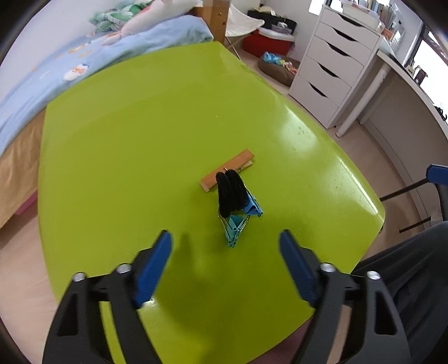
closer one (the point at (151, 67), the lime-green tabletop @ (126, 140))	lime-green tabletop @ (126, 140)
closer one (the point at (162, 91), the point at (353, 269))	point at (353, 269)
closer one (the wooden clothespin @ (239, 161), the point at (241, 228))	point at (241, 228)
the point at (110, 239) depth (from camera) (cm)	13.0
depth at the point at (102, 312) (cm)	9.6
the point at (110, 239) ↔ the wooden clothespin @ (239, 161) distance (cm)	14.7
